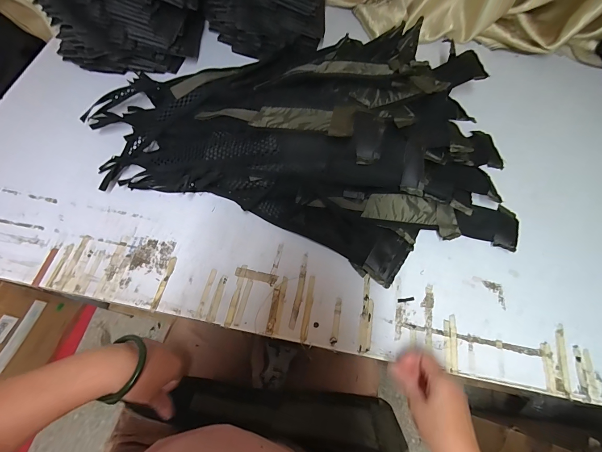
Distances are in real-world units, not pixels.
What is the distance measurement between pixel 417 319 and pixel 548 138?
67.0cm

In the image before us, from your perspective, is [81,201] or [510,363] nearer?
[510,363]

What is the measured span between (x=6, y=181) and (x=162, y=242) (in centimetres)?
31.4

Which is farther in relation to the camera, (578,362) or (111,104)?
(111,104)

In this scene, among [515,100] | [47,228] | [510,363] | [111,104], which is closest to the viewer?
[510,363]

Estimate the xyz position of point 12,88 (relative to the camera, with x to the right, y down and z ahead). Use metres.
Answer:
(-0.593, -0.282, 0.612)

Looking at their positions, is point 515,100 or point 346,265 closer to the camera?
point 346,265

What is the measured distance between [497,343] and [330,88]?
0.474 m

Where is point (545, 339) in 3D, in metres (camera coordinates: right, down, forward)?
(0.377, 0.175, 0.460)

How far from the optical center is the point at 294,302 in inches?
18.38

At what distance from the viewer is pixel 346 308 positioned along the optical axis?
467 mm

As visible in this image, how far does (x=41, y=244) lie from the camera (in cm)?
48.5

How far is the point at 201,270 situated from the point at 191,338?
0.124 meters

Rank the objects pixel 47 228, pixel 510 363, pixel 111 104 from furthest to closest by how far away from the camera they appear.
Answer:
pixel 111 104 → pixel 47 228 → pixel 510 363

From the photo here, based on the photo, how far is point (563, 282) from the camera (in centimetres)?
49.7

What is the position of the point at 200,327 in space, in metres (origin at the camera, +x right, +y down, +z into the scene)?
(-0.172, 0.174, 0.509)

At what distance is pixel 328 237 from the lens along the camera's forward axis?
20.11 inches

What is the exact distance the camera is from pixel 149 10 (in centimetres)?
54.7

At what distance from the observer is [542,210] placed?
0.556m

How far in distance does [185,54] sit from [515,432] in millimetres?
1174

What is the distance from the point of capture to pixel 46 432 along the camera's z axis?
0.975 m

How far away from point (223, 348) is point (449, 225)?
44.2 cm

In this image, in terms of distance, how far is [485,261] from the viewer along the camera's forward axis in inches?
19.89
